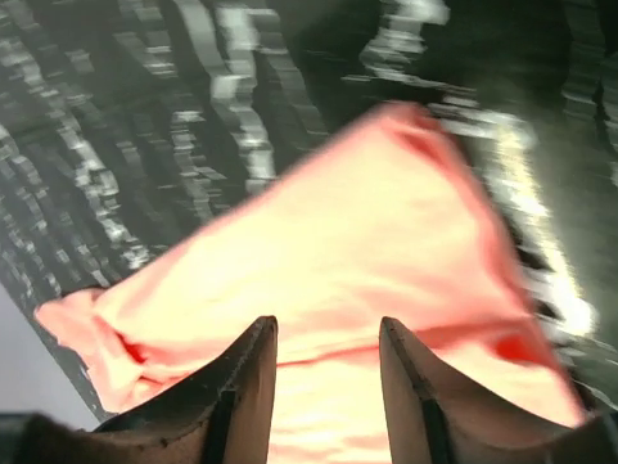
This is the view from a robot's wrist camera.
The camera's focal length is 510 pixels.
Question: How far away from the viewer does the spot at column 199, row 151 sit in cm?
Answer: ~31.6 centimetres

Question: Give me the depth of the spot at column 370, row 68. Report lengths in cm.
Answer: ~21.4 centimetres

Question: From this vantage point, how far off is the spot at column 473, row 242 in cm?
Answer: ~21.1 centimetres

